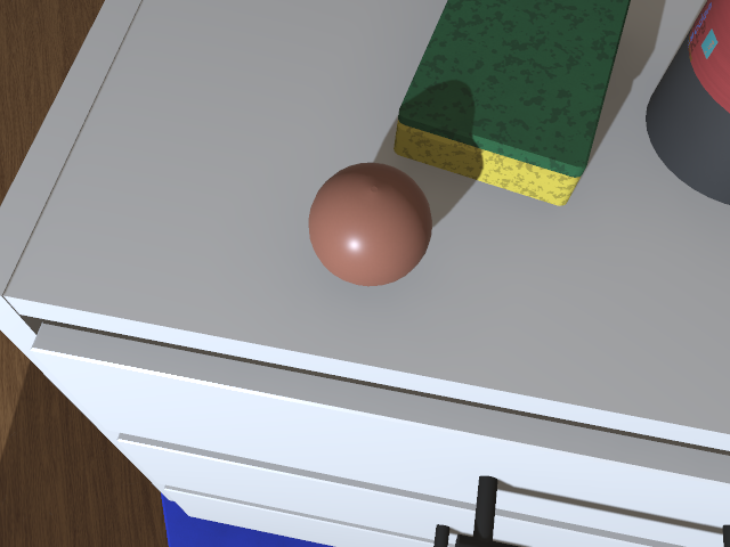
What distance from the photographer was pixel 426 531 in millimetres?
438

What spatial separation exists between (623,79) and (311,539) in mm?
416

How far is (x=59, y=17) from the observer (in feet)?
6.91

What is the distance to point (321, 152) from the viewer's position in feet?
0.94

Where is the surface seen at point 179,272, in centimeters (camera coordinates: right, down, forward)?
(-6.8, 0.0, 25.9)

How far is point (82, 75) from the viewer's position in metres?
0.30

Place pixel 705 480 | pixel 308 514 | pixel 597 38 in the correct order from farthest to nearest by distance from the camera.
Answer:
pixel 308 514 → pixel 597 38 → pixel 705 480

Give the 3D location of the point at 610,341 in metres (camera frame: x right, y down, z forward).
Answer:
(0.087, 0.024, 0.255)

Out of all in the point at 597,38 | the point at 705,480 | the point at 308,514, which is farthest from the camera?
the point at 308,514

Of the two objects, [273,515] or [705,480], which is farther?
[273,515]

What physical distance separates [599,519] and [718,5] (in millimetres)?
220

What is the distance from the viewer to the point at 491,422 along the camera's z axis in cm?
25.7

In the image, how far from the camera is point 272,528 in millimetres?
549

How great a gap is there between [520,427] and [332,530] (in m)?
0.29

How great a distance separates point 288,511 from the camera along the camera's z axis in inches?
18.97

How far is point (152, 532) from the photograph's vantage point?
144.3 centimetres

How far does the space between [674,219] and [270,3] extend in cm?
19.9

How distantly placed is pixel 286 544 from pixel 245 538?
0.03 metres

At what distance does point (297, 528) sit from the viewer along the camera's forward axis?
1.722 ft

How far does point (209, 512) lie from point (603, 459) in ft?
1.21

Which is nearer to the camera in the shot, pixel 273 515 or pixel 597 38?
pixel 597 38

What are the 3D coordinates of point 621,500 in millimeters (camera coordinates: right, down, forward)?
(104, 93, 293)
